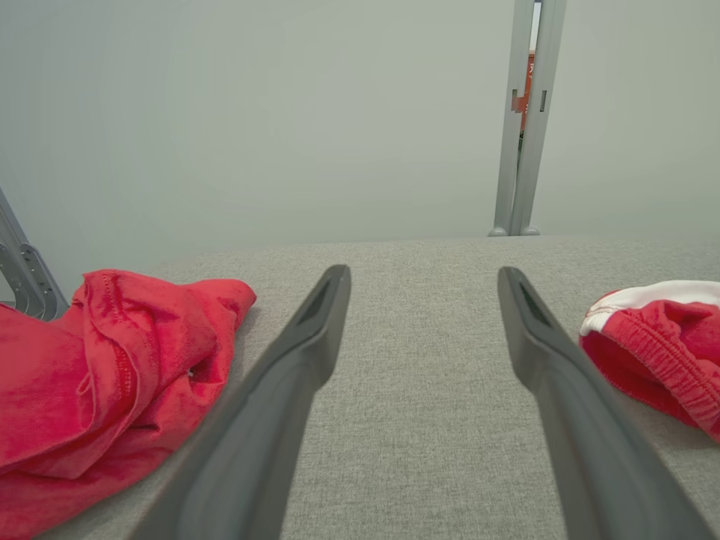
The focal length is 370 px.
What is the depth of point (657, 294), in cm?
22.3
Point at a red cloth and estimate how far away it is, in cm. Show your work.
Location: (73, 396)
Edge pixels: (94, 272), (94, 502)
Size in the image = 502 - 272 = 230 px
Real size ≈ 12.1 cm
Distance = focal length * real size / size in the image = 370 * 12.1 / 230 = 19.5 cm
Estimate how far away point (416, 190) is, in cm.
70.3
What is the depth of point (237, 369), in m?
0.257
